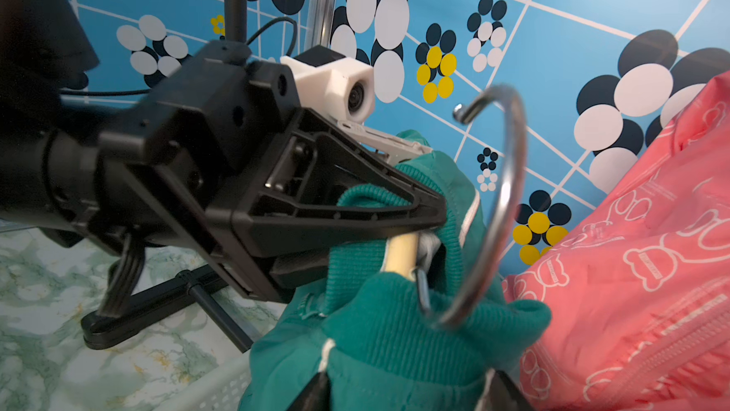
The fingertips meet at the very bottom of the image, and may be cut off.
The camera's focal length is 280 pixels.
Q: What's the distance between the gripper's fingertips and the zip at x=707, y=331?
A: 19.9 cm.
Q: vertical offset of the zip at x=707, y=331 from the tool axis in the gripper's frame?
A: Down: 3.9 cm.
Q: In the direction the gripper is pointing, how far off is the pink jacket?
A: 7.2 cm.
